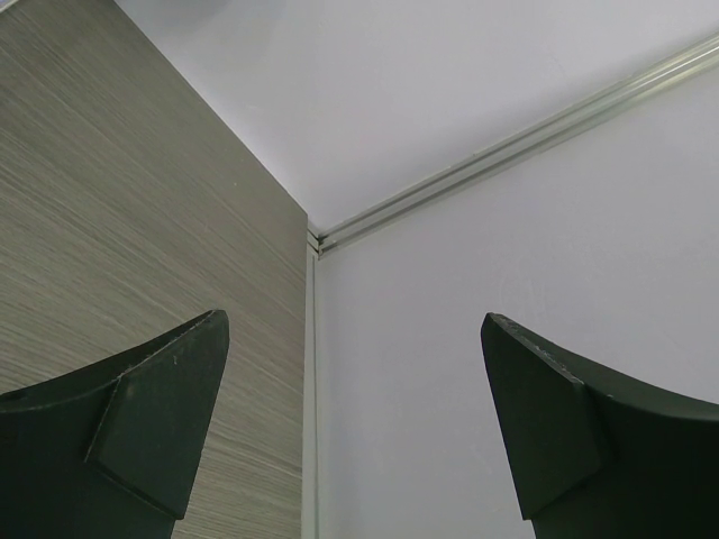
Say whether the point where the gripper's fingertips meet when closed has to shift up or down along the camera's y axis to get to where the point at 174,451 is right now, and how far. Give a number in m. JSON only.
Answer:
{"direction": "down", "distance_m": 0.027}

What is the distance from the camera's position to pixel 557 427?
0.300ft

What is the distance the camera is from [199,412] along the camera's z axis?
125 mm

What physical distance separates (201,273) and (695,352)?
0.475 meters

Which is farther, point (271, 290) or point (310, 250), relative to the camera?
point (310, 250)

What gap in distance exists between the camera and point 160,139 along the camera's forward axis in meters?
0.451

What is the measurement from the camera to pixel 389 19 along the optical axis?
1.752ft

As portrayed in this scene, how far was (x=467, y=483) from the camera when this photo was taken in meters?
0.447

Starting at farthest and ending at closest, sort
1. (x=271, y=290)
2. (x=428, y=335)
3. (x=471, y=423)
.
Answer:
1. (x=428, y=335)
2. (x=271, y=290)
3. (x=471, y=423)

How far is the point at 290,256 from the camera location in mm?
600

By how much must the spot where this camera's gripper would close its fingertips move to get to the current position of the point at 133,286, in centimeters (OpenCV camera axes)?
(-17.7, -0.4, 19.5)

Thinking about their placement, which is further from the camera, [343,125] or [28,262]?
[343,125]

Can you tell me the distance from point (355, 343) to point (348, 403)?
3.50 inches

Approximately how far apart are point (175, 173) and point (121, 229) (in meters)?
0.115

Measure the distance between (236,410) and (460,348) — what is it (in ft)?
0.912

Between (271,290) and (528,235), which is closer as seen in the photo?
(271,290)

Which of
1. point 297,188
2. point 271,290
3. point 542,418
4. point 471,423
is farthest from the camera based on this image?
point 297,188

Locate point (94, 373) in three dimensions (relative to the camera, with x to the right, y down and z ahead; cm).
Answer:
(-5.6, 2.2, 9.1)

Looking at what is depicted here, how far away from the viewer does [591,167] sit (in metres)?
0.590

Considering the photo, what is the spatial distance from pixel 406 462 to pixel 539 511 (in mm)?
424

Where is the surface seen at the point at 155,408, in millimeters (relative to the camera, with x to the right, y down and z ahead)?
(-46, 31, 98)

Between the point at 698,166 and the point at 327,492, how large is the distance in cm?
58.2

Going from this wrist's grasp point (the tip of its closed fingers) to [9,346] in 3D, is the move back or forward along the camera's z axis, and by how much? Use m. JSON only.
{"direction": "forward", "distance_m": 0.099}

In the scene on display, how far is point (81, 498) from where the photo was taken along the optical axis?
73 mm

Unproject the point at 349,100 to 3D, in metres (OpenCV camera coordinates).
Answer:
(-0.016, -0.232, 0.603)

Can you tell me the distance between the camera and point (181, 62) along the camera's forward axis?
1.775ft

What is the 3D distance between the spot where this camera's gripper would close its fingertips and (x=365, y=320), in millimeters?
496
